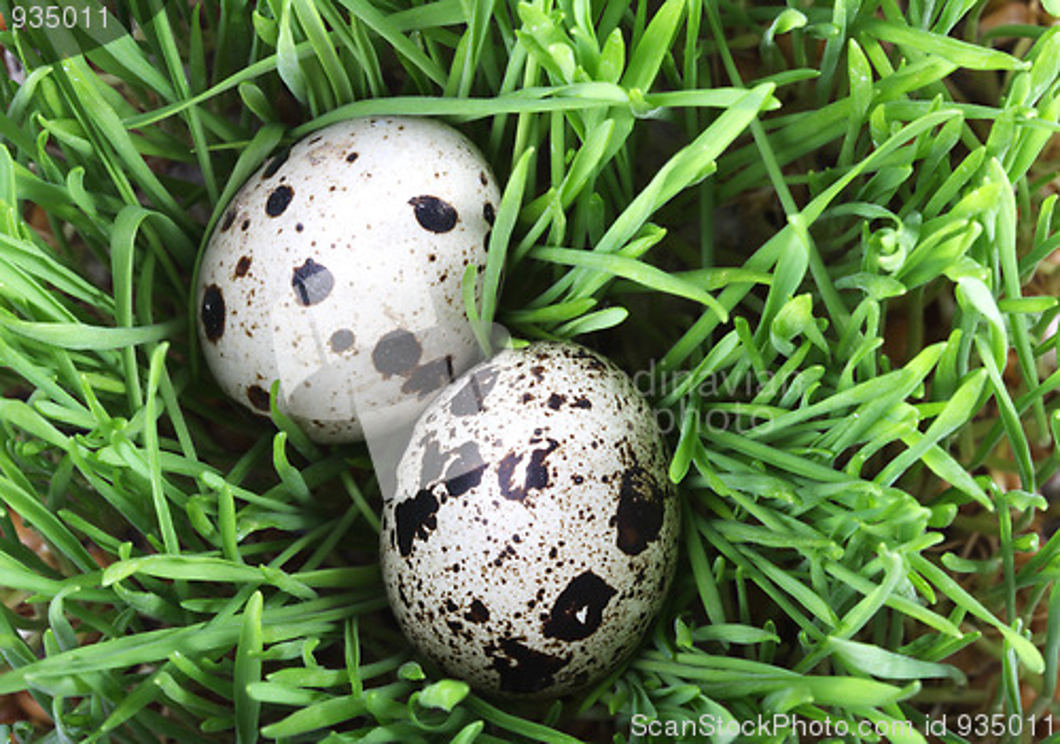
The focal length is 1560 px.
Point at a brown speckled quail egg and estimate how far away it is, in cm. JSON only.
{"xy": [533, 522], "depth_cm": 13.4}
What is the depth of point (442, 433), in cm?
13.8
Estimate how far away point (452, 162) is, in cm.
14.2
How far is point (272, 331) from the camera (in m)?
0.14
